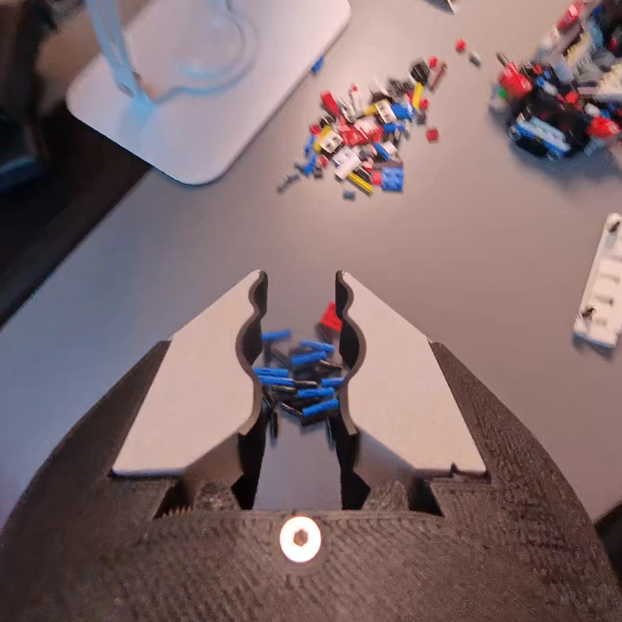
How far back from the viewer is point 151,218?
263 millimetres

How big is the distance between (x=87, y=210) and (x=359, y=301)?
10.30 inches

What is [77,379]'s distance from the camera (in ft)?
0.778

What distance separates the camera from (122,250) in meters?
0.258

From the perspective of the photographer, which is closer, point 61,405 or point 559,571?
point 559,571

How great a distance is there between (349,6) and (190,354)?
1.182 ft

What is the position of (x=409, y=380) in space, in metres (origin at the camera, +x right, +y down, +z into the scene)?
(0.024, 0.017, 0.084)

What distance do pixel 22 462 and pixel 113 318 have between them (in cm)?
11.1

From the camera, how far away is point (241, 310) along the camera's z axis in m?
0.106

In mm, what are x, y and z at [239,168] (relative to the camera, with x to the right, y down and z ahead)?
(-59, -115, 270)

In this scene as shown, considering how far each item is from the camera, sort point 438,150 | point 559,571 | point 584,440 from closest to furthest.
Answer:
1. point 559,571
2. point 584,440
3. point 438,150

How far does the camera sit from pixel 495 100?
0.273m

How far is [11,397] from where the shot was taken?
0.236 meters

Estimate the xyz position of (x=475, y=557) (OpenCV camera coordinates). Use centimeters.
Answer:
(2.3, 3.5, 4.9)

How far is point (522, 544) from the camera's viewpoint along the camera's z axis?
5.5cm

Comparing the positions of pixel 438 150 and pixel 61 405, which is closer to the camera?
pixel 61 405

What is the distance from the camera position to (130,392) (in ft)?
0.255

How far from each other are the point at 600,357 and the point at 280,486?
22.4 centimetres

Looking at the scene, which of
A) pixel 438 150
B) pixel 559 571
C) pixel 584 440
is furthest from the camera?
pixel 438 150

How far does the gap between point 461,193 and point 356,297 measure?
0.631ft

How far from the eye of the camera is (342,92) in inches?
11.10

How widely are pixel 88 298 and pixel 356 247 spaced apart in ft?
0.669
